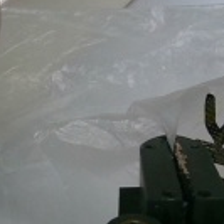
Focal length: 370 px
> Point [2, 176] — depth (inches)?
10.7 inches
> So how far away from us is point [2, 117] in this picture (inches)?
11.0 inches
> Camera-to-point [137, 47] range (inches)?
11.1 inches
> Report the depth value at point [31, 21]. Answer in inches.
10.2 inches
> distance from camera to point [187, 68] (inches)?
10.5 inches
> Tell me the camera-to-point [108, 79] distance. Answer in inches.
10.7 inches
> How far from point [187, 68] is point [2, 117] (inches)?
5.6 inches
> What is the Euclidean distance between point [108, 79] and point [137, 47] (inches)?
1.3 inches
